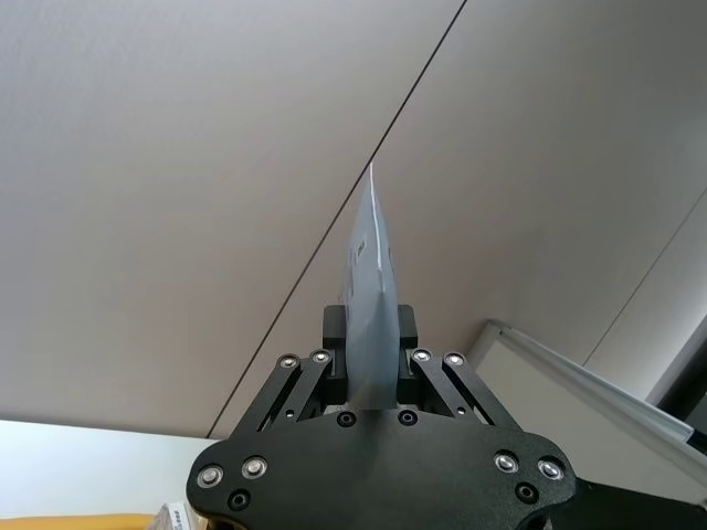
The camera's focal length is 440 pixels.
extra depth of the spot at <561, 191> over the spot at <88, 123>: 0.347 m.
the spot at <671, 113> depth estimate: 0.775 m.
the spot at <337, 96> to the spot at <88, 123> straight line: 0.250 m.
deeper of the spot at <611, 264> and the spot at <248, 322>: The spot at <611, 264>.
the spot at <699, 292> distance from lens: 1.082 m.
